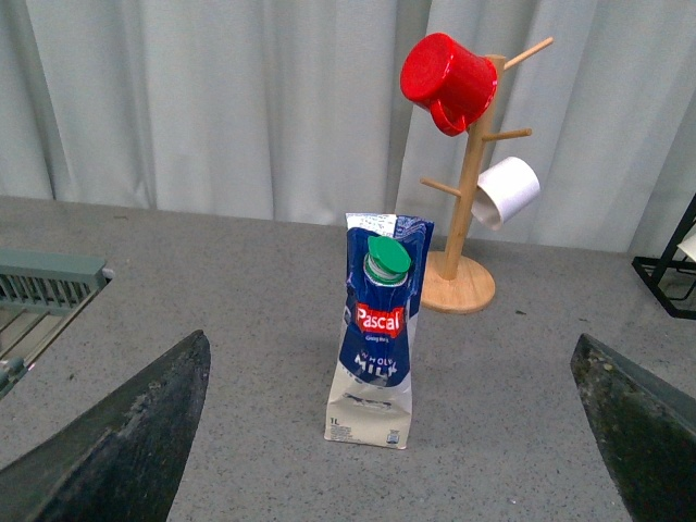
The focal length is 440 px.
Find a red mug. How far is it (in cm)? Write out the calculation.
Pixel: (448, 81)
Edge pixels: (414, 48), (483, 112)
Span in pixels = √((483 − 414)² + (112 − 48)²) = 94 px
Real span ≈ 9.3 cm
Distance from the camera = focal length × real span / span in pixels = 440 × 9.3 / 94 = 43.5 cm
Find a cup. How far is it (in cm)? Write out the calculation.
Pixel: (508, 185)
Edge pixels: (474, 215), (529, 167)
Span in pixels = √((529 − 474)² + (215 − 167)²) = 73 px
Real span ≈ 8.7 cm
Distance from the camera = focal length × real span / span in pixels = 440 × 8.7 / 73 = 52.4 cm
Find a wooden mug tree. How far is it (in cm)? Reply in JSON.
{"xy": [458, 285], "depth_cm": 58.8}
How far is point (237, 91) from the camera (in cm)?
62.5
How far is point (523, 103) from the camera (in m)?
0.578
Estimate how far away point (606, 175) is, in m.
0.640
